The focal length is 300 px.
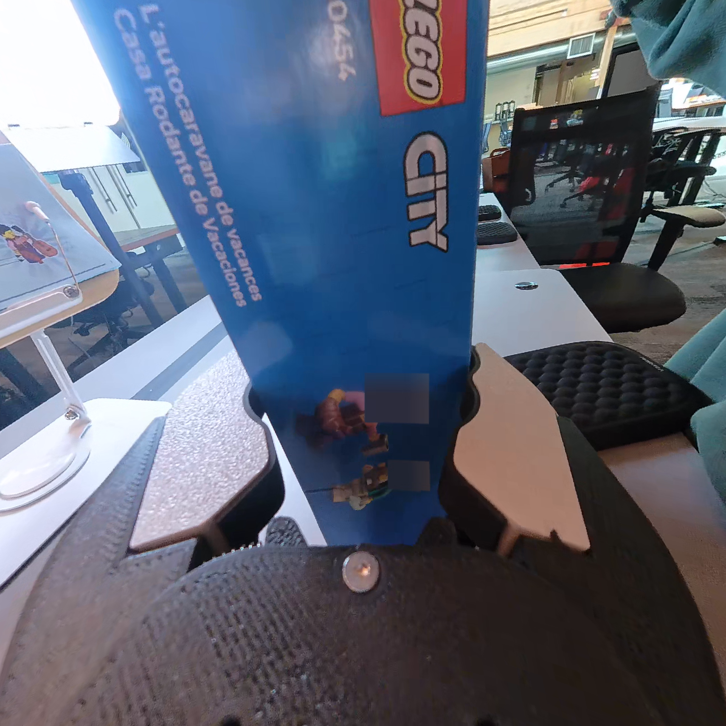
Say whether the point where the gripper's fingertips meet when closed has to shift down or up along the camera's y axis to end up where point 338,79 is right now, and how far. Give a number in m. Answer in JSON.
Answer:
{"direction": "up", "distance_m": 0.046}

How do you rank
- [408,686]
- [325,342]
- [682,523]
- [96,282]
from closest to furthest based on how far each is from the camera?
1. [408,686]
2. [325,342]
3. [682,523]
4. [96,282]

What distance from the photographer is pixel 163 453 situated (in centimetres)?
7.4

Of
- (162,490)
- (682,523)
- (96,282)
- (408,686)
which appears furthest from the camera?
(96,282)

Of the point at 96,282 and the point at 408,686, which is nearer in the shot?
the point at 408,686

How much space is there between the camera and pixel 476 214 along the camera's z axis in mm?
76

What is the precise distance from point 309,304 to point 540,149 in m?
1.488

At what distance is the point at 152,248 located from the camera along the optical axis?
1.816m

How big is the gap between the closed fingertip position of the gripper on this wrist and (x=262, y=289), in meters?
0.071

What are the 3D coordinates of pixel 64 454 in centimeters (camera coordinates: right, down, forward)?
(-32.5, 9.9, 33.1)

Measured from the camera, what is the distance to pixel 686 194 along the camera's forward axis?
258.6 centimetres

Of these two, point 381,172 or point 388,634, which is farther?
point 381,172

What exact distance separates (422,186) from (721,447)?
0.291m

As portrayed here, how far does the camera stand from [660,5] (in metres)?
0.231

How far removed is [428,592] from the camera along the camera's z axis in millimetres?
47

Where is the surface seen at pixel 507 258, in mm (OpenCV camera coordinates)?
(347, -252, 732)

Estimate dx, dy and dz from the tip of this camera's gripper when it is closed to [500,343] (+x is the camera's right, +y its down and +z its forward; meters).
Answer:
(0.176, -0.015, 0.247)

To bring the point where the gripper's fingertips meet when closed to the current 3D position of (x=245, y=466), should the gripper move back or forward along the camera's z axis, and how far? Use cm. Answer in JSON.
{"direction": "back", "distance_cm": 7.3}

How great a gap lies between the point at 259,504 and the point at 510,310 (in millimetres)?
472

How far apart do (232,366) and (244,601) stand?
7.4cm

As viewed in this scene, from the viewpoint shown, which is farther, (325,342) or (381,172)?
(325,342)

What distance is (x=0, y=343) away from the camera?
0.826ft

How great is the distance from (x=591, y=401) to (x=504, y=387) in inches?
9.23

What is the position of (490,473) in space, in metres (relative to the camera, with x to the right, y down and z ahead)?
(0.029, 0.025, 0.070)

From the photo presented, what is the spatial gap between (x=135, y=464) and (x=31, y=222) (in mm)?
368

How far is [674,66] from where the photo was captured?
246mm

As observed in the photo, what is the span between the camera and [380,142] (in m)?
0.065
